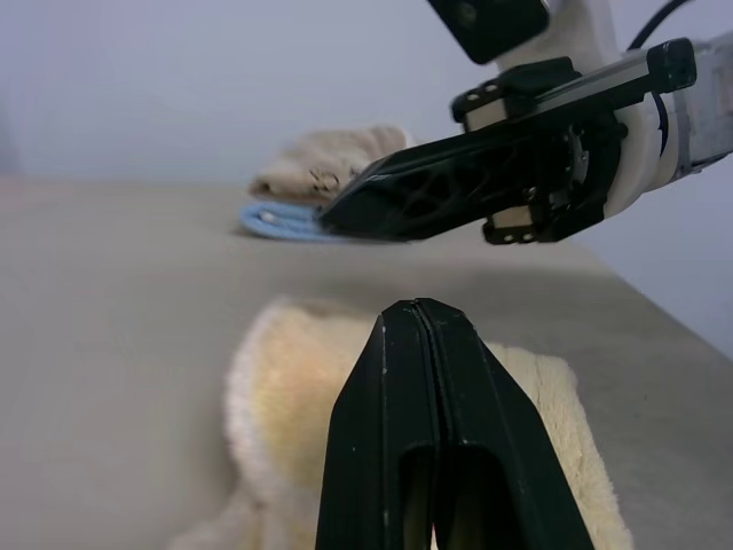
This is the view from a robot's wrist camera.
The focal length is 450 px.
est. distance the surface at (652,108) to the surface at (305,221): 293 millimetres.
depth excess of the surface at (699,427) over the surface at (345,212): 37 millimetres.
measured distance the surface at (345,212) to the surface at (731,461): 174 millimetres.
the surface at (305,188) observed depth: 388 millimetres.
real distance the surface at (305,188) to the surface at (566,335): 238 millimetres.
